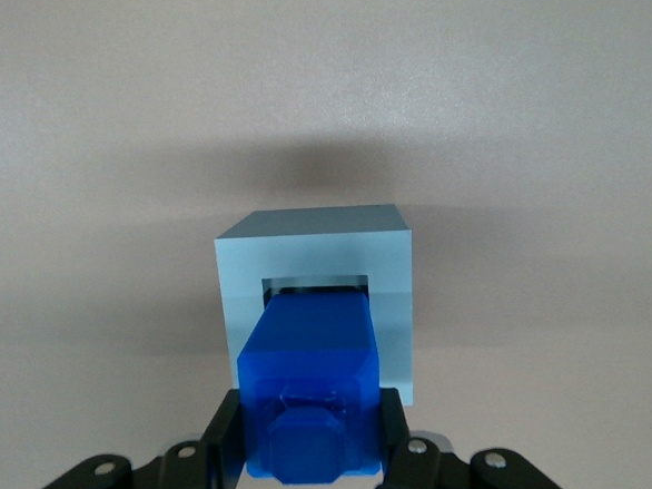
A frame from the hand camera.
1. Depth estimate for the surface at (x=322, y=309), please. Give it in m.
0.181 metres
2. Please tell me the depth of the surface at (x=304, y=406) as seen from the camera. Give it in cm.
13.4 centimetres
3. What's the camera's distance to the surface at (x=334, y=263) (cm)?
19.4 centimetres
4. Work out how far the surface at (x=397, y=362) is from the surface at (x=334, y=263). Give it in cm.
5.8 centimetres
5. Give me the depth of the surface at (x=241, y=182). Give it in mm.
270 millimetres
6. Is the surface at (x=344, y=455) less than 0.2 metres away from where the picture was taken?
yes
